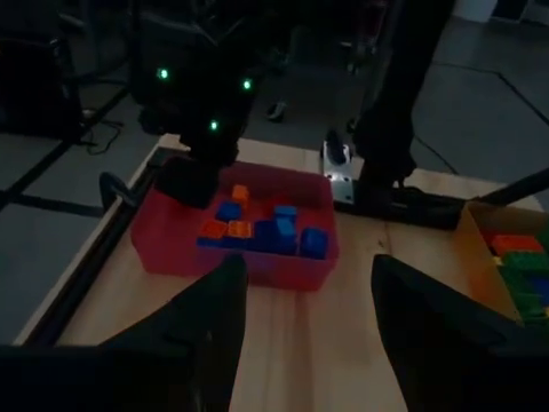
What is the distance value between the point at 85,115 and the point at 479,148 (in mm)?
2784

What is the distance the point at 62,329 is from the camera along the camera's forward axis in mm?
398

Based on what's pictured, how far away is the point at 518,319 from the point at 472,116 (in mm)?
3252

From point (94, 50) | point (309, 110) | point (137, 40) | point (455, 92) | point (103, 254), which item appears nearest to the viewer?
point (137, 40)

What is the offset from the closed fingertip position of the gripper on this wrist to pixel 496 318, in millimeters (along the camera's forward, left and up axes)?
(-42, -29, -1)

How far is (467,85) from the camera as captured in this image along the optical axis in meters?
3.80

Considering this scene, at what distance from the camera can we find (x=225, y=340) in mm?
78

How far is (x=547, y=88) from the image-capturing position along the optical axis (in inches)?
154.96

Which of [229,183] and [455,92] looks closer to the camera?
[229,183]

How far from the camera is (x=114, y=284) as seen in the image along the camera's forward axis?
453mm

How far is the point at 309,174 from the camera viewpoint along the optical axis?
0.58 metres

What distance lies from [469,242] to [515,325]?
542 millimetres

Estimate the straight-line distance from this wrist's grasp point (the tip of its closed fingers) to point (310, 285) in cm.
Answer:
37.5

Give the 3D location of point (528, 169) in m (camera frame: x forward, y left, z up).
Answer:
(2.563, -1.797, 0.255)

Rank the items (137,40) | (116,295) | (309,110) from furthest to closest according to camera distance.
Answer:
(309,110), (116,295), (137,40)

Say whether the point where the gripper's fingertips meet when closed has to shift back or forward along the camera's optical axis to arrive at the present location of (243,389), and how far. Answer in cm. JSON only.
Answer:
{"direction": "forward", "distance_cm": 26.4}

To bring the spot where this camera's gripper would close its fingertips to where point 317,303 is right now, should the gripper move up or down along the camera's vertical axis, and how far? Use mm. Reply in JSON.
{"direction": "down", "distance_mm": 104}

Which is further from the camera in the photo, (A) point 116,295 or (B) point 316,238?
(B) point 316,238

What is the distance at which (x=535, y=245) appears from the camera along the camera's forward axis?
0.53 meters

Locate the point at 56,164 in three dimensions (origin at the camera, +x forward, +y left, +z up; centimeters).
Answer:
(200.4, 117.4, 22.5)

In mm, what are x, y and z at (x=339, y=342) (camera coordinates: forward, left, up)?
(427, -75, -159)

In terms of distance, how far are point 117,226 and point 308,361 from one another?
0.32 metres

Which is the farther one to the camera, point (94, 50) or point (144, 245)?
point (94, 50)

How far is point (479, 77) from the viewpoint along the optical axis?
13.321ft

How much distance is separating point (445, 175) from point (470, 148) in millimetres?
2293

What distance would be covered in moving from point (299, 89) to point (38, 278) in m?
2.41

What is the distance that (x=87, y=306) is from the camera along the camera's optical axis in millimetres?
425
